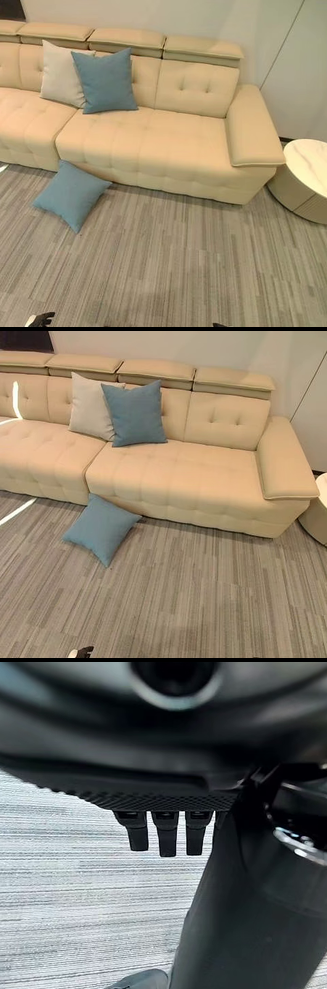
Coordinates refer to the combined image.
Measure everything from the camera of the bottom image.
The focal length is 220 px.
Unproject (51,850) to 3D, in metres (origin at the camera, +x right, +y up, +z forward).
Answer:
(-0.282, -0.064, 0.599)

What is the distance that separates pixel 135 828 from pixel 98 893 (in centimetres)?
47.5

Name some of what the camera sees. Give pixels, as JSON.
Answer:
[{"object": "grey striped carpet", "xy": [40, 890]}]

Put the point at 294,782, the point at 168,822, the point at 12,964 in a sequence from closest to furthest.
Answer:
1. the point at 294,782
2. the point at 168,822
3. the point at 12,964

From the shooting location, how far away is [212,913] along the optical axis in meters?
0.075

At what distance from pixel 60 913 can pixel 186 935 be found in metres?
0.524

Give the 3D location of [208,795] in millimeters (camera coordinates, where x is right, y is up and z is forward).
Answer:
(15, 10, 73)

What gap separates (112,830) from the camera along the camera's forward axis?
0.642 meters

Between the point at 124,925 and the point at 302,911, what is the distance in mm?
537

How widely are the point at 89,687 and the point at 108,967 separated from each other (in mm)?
564

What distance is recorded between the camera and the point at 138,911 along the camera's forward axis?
54.7 centimetres

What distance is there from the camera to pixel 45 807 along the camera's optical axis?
65.3 centimetres

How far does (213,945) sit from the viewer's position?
0.077m

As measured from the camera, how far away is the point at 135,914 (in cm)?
54.4

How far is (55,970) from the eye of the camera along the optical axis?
0.481 meters

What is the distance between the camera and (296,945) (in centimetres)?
6.0

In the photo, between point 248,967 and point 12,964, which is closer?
point 248,967

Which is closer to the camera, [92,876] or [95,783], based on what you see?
[95,783]
